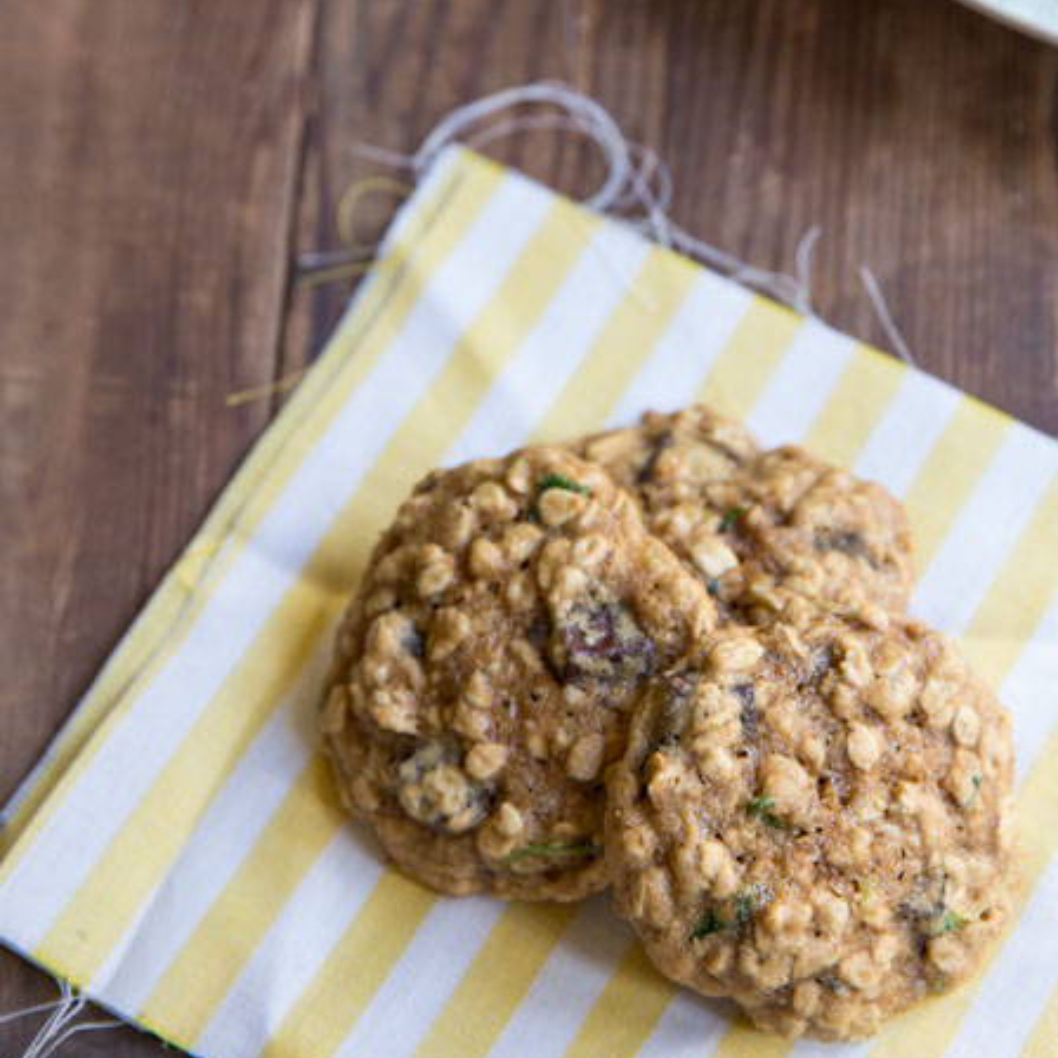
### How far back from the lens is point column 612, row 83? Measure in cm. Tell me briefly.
Close to 49 centimetres.

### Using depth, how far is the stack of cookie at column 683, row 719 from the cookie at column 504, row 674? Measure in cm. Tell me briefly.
Roughly 3 centimetres in a straight line.

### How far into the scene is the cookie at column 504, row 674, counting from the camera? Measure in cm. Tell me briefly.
Close to 41 centimetres.

